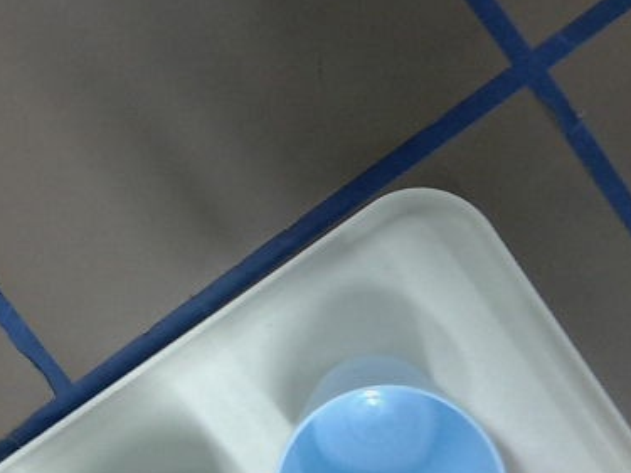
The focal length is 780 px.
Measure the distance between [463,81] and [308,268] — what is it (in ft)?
0.332

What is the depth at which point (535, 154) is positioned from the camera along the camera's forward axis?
32.8 cm

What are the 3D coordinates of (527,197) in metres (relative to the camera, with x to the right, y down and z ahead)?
(0.090, -0.016, 0.330)

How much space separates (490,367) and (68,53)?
0.222 metres

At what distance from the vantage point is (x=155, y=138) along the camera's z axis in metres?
0.329

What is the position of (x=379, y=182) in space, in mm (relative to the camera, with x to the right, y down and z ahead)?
(27, -23, 330)

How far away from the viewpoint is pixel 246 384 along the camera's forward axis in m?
0.336

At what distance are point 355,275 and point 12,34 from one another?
174 millimetres

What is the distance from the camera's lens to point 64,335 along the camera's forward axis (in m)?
0.337

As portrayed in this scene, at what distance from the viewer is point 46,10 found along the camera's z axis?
12.79 inches

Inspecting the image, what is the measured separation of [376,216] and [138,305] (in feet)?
0.356

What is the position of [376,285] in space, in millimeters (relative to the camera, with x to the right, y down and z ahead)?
(26, 21, 331)

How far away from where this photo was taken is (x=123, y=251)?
33.3cm

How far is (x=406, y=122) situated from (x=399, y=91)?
1.3 centimetres

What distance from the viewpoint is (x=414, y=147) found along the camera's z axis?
32.8 cm

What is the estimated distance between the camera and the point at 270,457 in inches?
13.38

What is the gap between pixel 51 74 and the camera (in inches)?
12.88

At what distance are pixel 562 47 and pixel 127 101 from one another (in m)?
0.182
